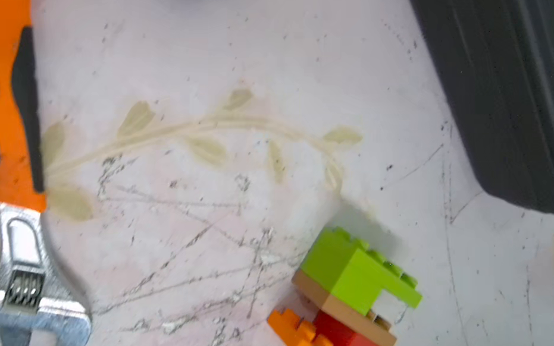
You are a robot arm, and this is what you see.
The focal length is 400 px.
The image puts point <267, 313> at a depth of 26.1 centimetres.
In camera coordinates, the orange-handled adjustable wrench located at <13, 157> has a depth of 15.5 centimetres.
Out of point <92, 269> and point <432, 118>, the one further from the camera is point <432, 118>.
